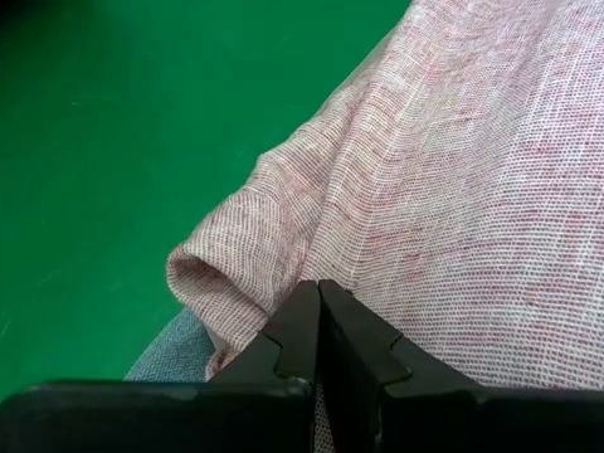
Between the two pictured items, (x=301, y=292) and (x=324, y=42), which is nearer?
(x=301, y=292)

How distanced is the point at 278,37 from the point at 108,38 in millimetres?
119

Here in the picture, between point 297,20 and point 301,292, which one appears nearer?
point 301,292

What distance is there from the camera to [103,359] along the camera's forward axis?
15.3 centimetres

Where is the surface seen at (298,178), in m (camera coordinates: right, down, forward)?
(-0.001, -0.016, 0.140)

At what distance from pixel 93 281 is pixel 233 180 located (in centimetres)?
8.1

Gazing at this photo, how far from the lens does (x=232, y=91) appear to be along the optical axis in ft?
0.804

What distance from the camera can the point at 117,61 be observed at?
0.259 meters

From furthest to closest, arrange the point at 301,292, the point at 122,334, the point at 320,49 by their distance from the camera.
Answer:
the point at 320,49, the point at 122,334, the point at 301,292

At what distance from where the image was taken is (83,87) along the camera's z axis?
24.3 cm

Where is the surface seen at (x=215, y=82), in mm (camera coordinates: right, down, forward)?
(-54, -89, 249)

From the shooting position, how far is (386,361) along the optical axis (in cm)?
6.5

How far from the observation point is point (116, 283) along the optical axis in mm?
171

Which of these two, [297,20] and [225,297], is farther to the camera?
[297,20]

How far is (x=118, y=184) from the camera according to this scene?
20.2 cm

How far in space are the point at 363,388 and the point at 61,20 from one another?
0.337 m

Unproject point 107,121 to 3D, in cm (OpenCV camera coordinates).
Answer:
(-11.3, -6.1, 22.7)

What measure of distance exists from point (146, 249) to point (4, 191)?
88mm

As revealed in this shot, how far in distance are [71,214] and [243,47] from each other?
15.8 centimetres

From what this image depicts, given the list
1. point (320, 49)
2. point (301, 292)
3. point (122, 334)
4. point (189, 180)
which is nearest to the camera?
point (301, 292)

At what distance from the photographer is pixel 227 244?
0.111m

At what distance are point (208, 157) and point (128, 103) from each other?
0.225 feet

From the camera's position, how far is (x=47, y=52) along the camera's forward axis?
0.862ft
